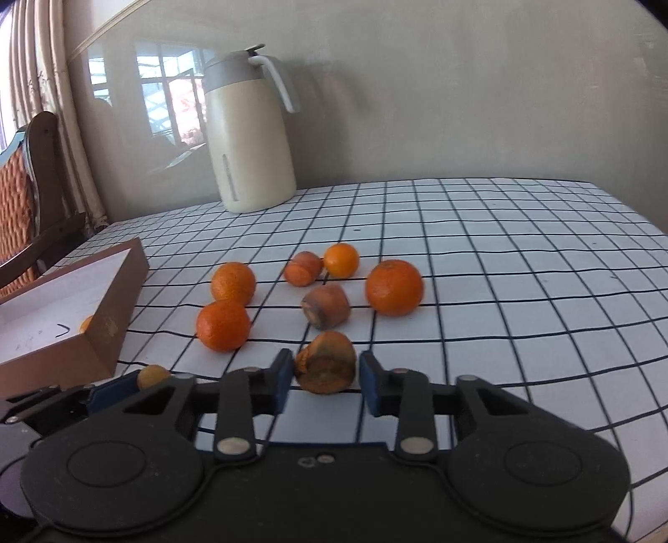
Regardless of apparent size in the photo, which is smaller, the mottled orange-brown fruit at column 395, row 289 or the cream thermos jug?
The mottled orange-brown fruit.
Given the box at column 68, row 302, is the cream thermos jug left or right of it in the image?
Right.
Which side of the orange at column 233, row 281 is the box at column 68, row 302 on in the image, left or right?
Left.
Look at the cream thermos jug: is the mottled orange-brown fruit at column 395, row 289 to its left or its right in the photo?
Right.
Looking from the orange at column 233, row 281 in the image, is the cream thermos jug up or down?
Up.
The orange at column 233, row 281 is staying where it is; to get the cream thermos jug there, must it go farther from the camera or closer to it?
Closer.
